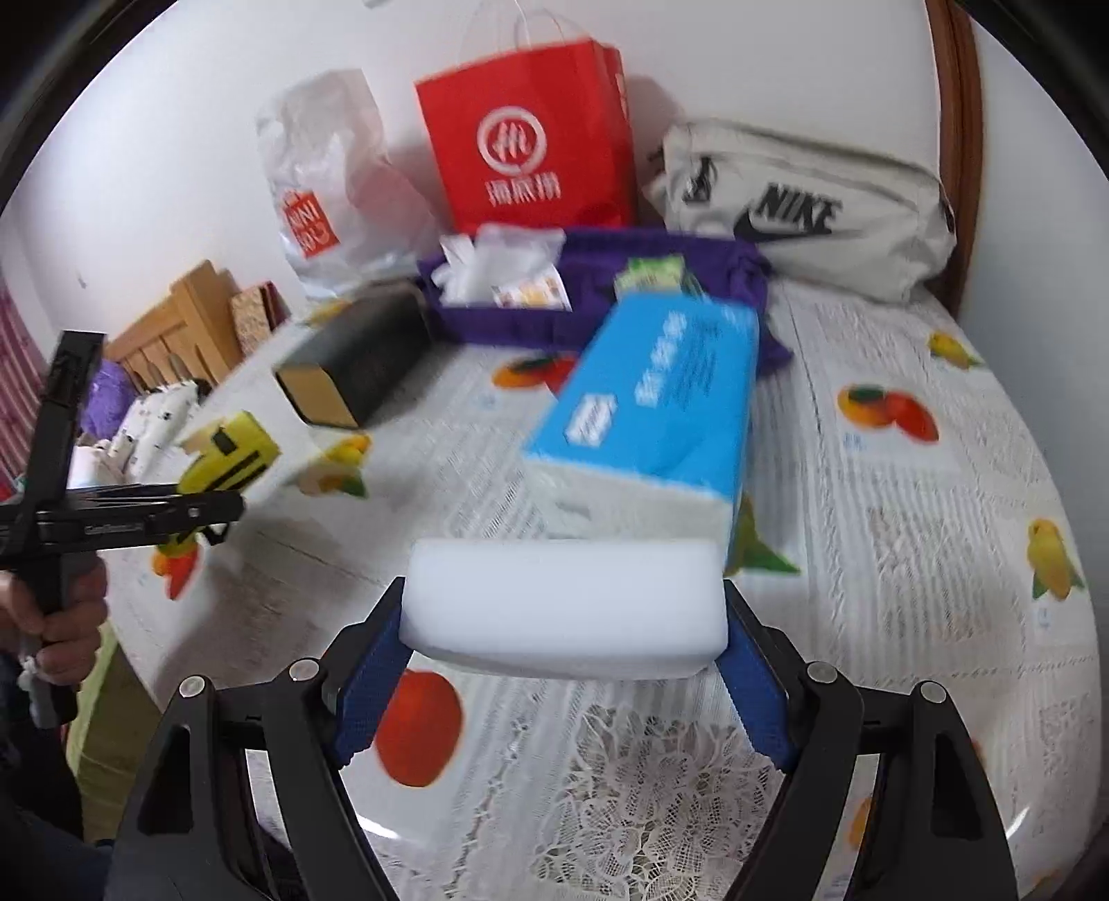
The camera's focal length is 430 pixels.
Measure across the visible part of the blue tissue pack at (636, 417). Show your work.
Real span ≈ 8.4 cm
Endpoints: (556, 402), (746, 438)
Apparent span = √((746 - 556)² + (438 - 402)²) = 193 px
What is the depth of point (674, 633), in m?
0.091
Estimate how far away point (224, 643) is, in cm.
18.3
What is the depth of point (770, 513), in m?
0.198
